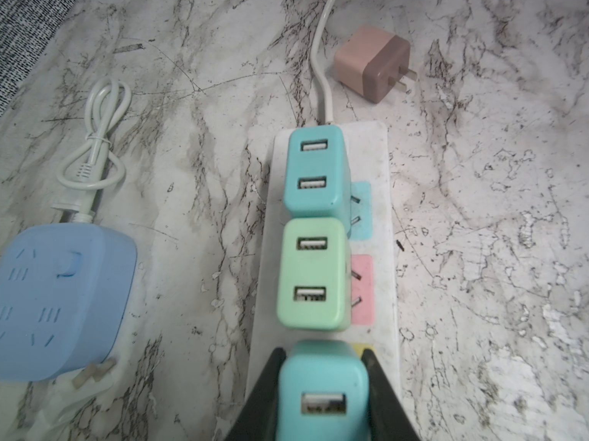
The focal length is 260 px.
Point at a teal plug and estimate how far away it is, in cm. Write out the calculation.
Position in the image: (323, 375)
Edge pixels: (279, 390), (369, 390)
Span in pixels = 369 - 279 = 90 px
Physical span: about 2.6 cm
Distance = focal length * physical span / span in pixels = 260 * 2.6 / 90 = 7.5 cm
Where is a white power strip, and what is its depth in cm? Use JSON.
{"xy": [364, 136], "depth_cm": 16.0}
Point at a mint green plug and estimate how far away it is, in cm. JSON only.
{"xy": [313, 290], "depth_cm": 9.2}
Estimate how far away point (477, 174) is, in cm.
17.0
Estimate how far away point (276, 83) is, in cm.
22.8
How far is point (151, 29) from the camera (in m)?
0.29
